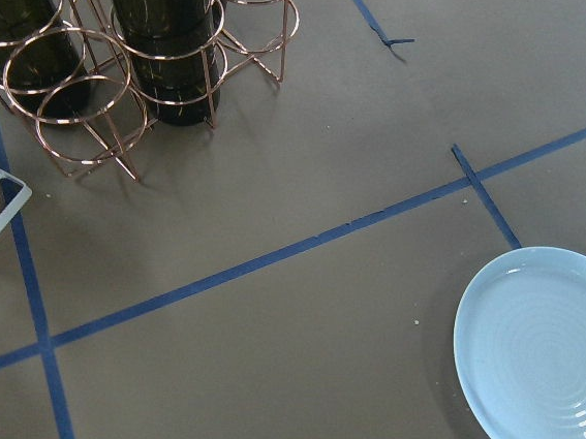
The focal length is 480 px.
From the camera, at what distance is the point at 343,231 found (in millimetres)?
431

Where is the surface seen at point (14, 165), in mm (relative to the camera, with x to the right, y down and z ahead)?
(-248, -48, 425)

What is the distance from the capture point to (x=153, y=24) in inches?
13.57

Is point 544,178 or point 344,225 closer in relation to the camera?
point 344,225

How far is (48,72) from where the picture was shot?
1.287ft

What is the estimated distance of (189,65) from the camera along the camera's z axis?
15.26 inches

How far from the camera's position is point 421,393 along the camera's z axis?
1.265 feet

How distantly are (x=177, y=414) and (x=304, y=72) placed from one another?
1.114 ft

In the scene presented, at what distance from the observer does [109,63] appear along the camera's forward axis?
0.473 meters

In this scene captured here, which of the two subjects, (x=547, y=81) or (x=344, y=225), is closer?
(x=344, y=225)

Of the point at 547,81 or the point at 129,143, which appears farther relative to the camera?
the point at 547,81

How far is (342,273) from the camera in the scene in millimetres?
417

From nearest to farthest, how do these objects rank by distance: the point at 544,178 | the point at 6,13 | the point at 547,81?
the point at 6,13 → the point at 544,178 → the point at 547,81

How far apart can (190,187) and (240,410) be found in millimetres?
194

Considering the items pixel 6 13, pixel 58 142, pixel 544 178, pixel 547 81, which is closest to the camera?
pixel 6 13

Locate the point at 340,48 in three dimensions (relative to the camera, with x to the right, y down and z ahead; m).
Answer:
(0.050, -0.182, 0.509)

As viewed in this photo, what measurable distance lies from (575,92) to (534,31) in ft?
0.285

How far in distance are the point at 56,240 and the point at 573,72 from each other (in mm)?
550

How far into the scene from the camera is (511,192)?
0.462 m

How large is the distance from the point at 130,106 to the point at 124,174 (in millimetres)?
72

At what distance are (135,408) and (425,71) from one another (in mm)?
420

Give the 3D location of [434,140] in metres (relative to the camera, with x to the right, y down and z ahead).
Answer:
(0.140, -0.078, 0.476)

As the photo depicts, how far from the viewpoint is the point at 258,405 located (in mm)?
372
